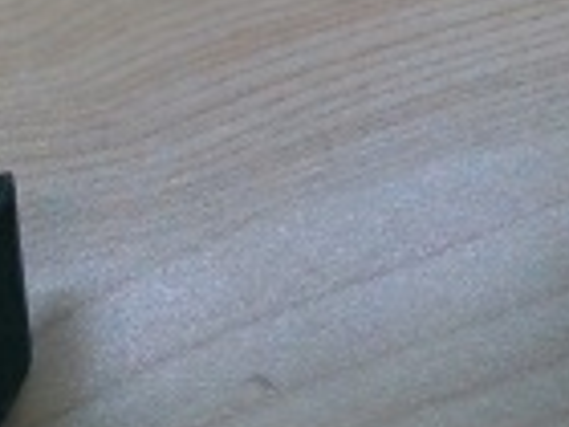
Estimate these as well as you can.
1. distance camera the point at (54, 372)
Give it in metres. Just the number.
0.104
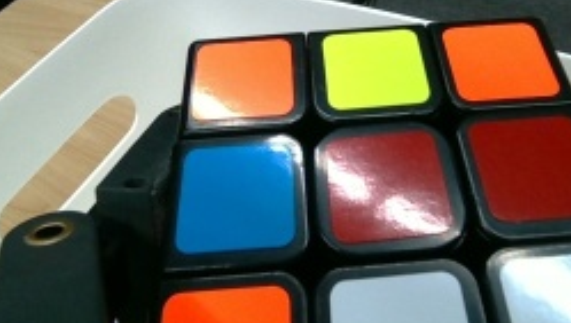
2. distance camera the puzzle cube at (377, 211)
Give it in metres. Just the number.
0.072
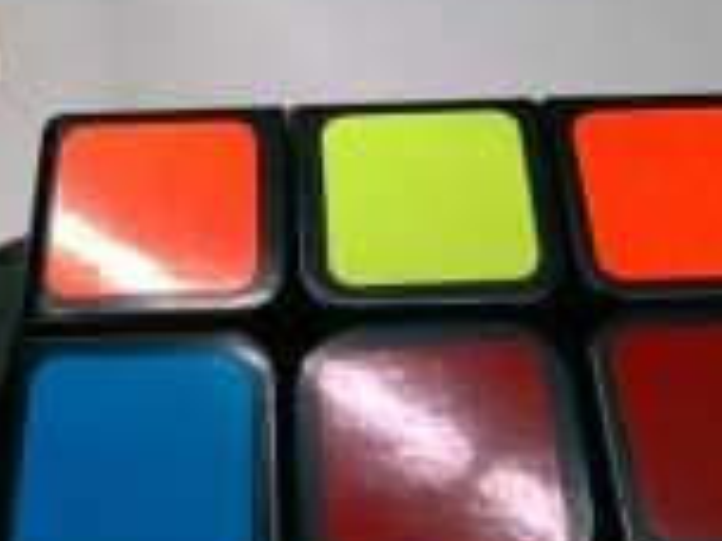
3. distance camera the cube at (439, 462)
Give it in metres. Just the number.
0.073
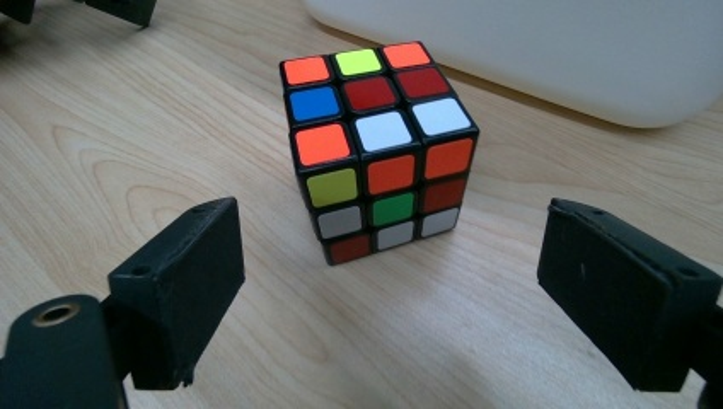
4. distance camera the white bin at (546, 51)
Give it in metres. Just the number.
0.172
